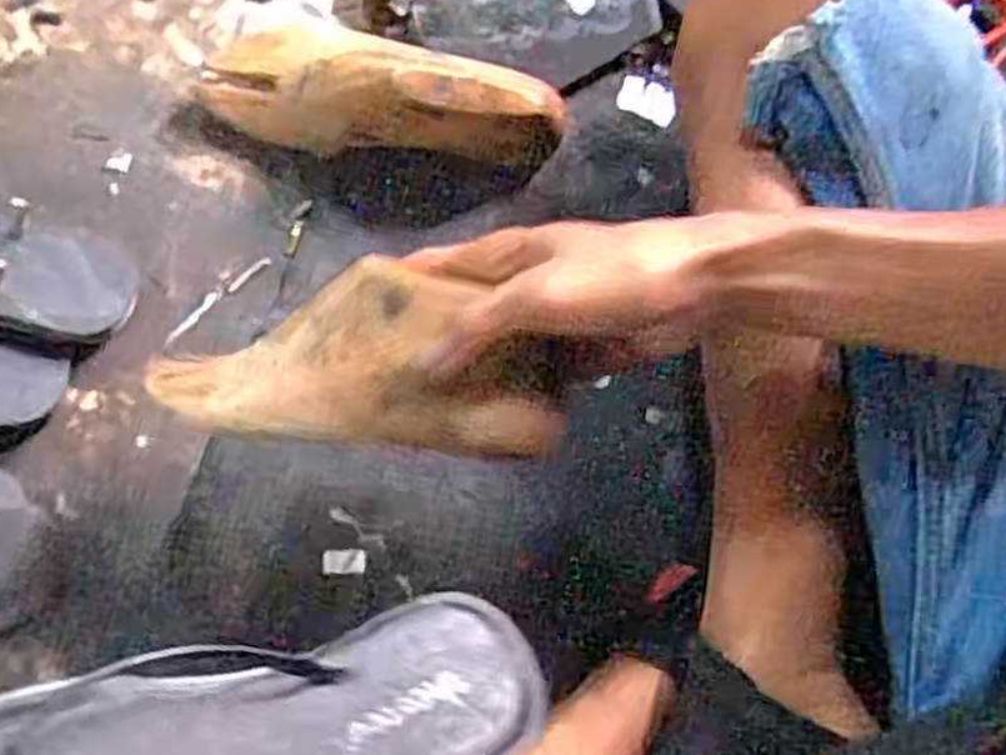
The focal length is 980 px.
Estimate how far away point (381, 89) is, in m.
0.56
